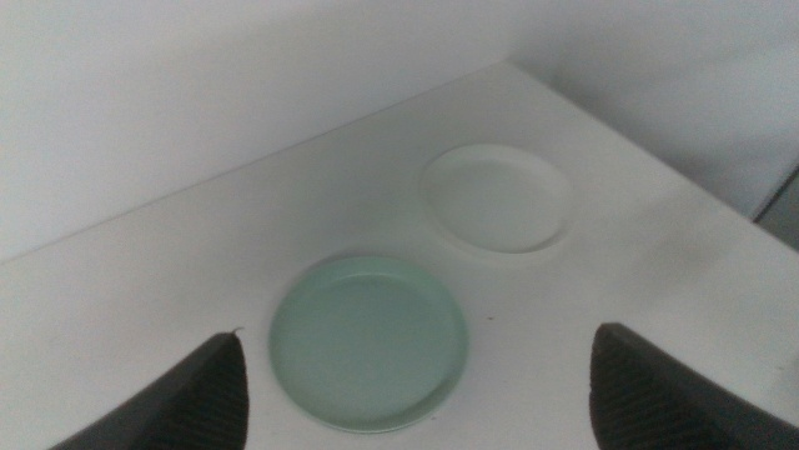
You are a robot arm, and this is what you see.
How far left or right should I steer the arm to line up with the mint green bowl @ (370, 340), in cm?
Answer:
left 3.2
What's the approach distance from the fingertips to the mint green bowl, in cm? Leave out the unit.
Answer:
36.6
